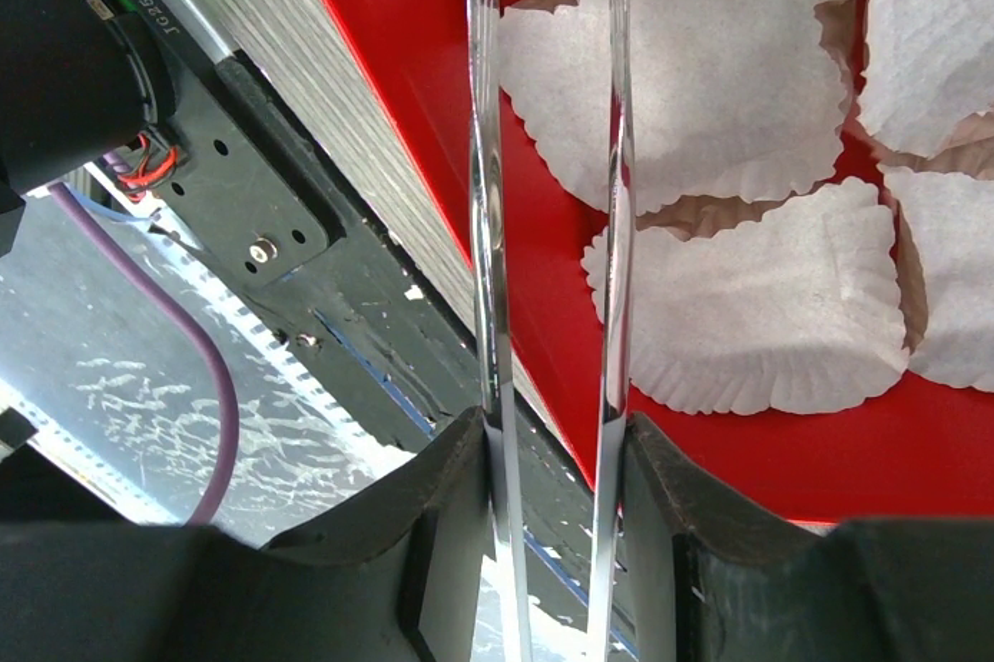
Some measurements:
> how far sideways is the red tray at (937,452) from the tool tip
Right by 9.7 cm.
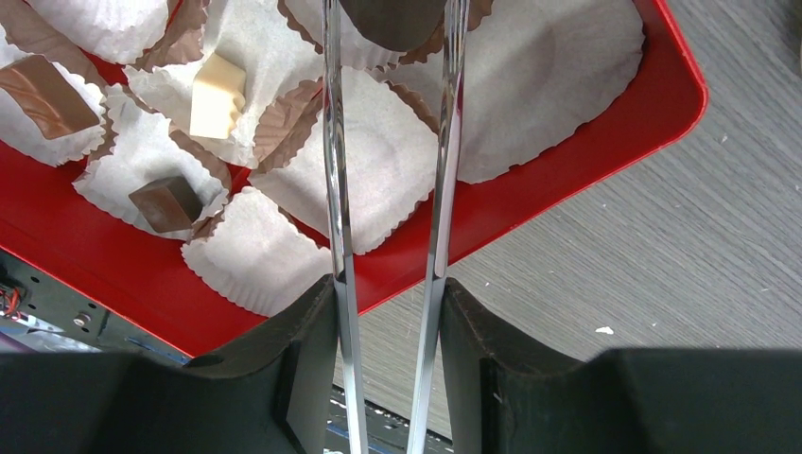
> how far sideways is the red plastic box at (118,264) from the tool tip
Left by 14.3 cm.
